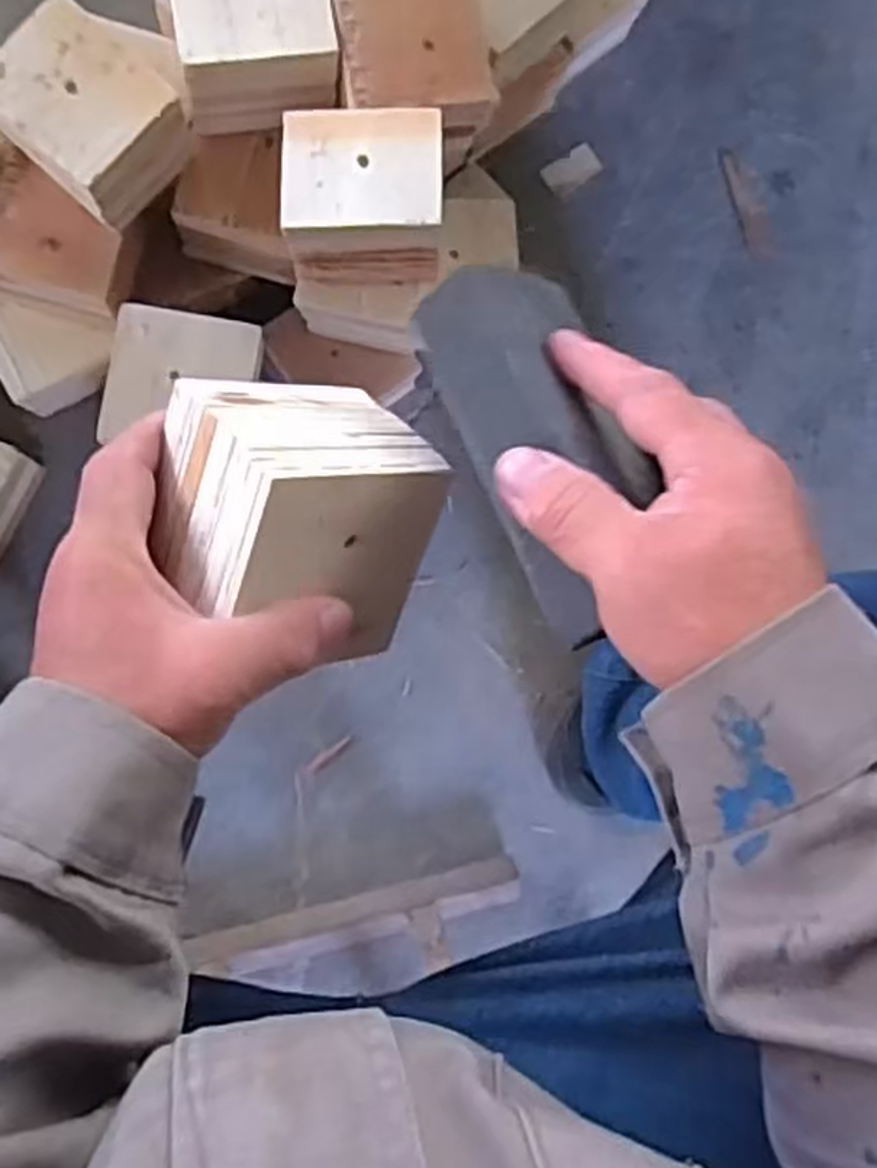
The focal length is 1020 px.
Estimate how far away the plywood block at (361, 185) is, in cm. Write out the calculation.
Edges: (361, 109), (361, 284)
Real size: about 10.5 cm
Size in the image = 284 - 109 = 175 px
Depth = focal length * real size / size in the image = 1020 * 10.5 / 175 = 61.2 cm
